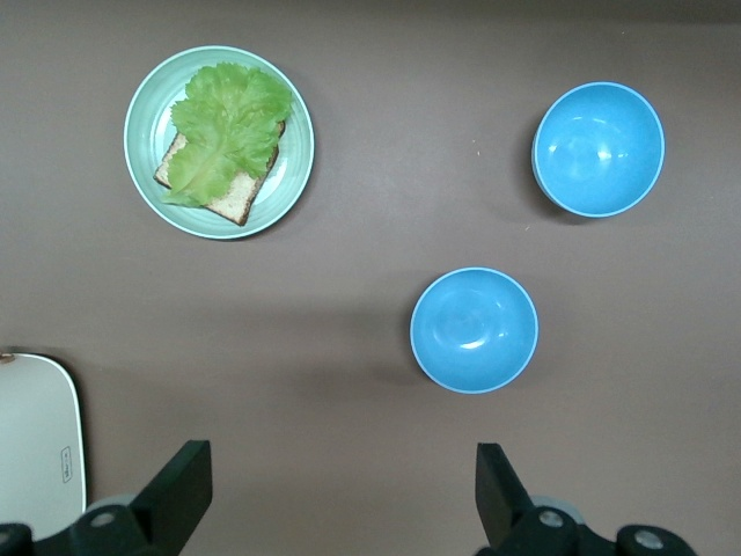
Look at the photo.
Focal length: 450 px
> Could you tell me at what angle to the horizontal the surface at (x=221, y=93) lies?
7 degrees
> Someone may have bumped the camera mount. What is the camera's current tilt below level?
85 degrees
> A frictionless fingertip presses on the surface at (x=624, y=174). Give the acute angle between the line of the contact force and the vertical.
50 degrees
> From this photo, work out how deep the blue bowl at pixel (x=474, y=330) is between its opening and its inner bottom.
4.0 centimetres
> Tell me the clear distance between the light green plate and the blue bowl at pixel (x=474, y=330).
17.1 centimetres
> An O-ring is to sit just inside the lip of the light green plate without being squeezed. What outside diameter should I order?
19.2 centimetres
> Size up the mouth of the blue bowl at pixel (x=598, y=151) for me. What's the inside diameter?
12.3 centimetres
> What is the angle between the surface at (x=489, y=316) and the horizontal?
20 degrees
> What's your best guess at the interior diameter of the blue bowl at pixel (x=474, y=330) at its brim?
11.7 centimetres
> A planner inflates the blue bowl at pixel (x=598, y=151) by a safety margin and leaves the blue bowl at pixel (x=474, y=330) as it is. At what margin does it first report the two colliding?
9.5 centimetres
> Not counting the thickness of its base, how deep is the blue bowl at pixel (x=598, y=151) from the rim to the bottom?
4.3 centimetres
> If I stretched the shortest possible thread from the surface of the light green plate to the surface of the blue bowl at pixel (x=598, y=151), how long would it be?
22.8 centimetres
